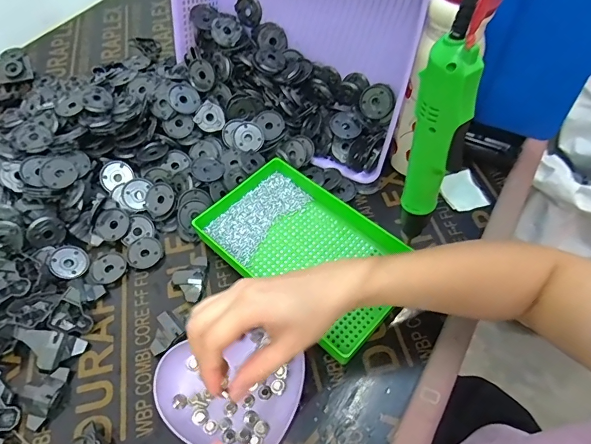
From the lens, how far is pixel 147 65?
681 millimetres

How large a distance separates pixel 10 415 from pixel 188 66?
18.25 inches

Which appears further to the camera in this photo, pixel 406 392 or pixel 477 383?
pixel 477 383

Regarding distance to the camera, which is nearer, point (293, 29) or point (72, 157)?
point (72, 157)

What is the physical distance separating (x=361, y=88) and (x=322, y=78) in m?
0.06

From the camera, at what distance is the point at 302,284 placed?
0.30 metres

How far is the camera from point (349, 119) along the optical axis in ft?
1.81

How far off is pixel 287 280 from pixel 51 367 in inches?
11.67

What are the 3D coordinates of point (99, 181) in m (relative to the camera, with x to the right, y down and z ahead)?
(-0.259, -0.054, 0.540)

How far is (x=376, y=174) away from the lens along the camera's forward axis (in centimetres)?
53.9

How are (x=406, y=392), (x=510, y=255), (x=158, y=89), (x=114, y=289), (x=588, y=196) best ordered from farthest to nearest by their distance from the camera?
(x=588, y=196)
(x=158, y=89)
(x=114, y=289)
(x=406, y=392)
(x=510, y=255)

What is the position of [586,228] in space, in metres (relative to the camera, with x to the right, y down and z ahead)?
(0.622, 0.014, 0.871)

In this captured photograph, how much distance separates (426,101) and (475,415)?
1.376 feet

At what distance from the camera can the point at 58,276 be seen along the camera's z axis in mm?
483

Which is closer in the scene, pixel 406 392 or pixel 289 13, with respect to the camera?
pixel 406 392

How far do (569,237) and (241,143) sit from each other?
76.4cm

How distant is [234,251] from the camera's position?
1.617 ft

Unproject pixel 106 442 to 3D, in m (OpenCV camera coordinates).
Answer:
(-0.181, 0.212, 0.388)

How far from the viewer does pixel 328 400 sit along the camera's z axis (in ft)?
1.33

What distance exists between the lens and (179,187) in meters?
0.53

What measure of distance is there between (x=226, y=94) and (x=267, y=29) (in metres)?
0.11

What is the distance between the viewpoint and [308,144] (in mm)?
565

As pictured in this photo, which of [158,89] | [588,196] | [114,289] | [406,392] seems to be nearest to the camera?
[406,392]
